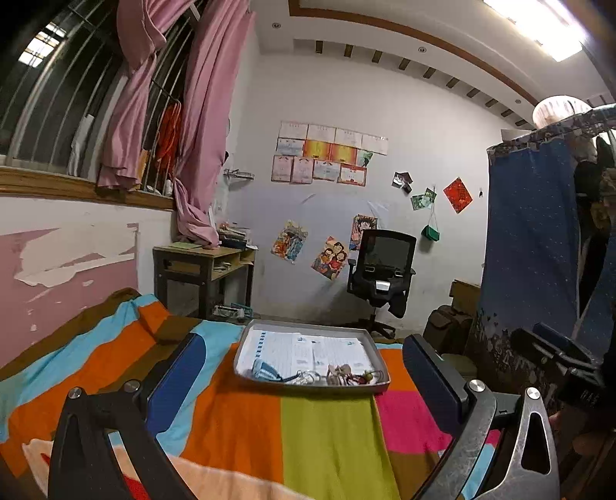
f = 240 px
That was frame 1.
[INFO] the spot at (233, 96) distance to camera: 1.82 m
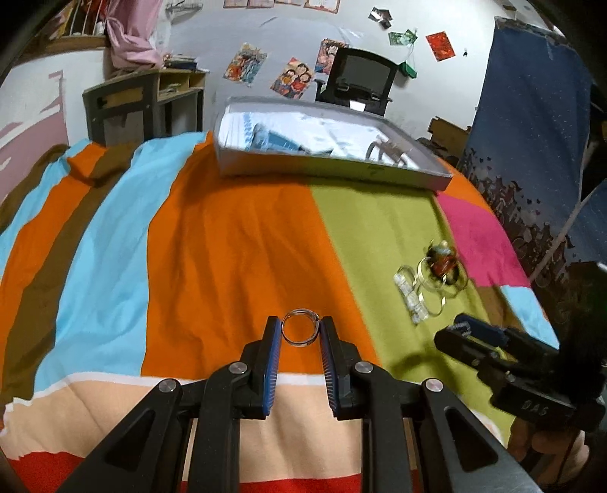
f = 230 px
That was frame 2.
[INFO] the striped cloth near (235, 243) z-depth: 0.21 m
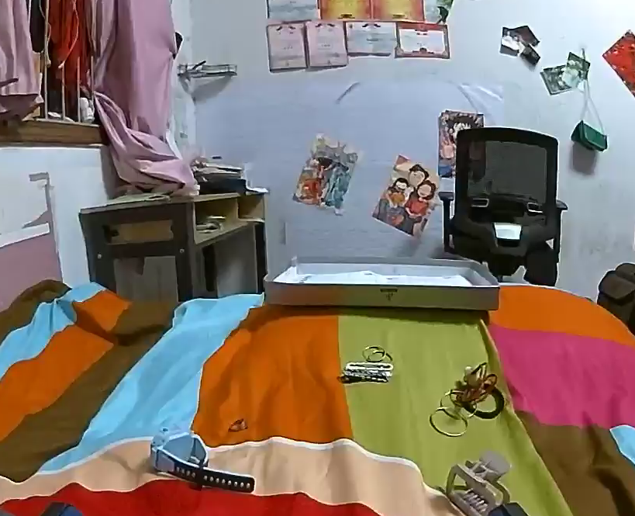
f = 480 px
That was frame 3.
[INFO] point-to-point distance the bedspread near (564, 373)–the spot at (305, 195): 2.11 m
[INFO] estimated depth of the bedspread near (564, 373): 0.58 m
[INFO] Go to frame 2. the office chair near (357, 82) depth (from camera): 1.23 m
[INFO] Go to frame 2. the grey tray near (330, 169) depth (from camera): 0.26 m
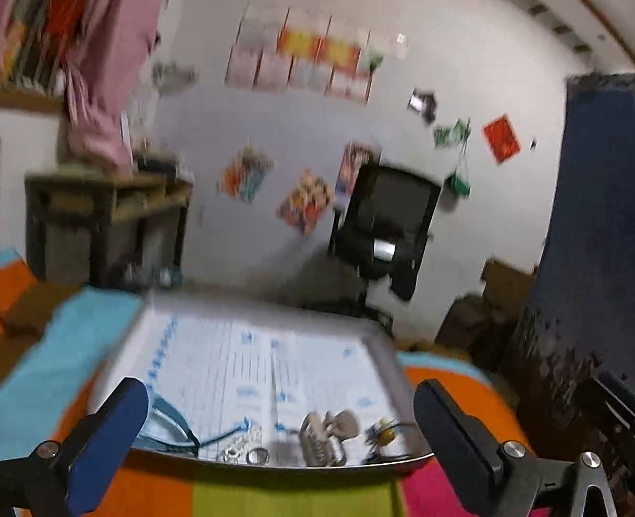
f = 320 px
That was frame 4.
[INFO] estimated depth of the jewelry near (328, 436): 0.27 m
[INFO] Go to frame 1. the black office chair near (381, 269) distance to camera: 1.84 m
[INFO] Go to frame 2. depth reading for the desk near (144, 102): 0.62 m
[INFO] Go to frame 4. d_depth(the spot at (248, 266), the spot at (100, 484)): 2.13 m
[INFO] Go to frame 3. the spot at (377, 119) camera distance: 2.49 m
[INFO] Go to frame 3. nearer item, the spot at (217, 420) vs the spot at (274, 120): the spot at (217, 420)
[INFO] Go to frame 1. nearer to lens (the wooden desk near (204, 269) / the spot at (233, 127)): the wooden desk near (204, 269)
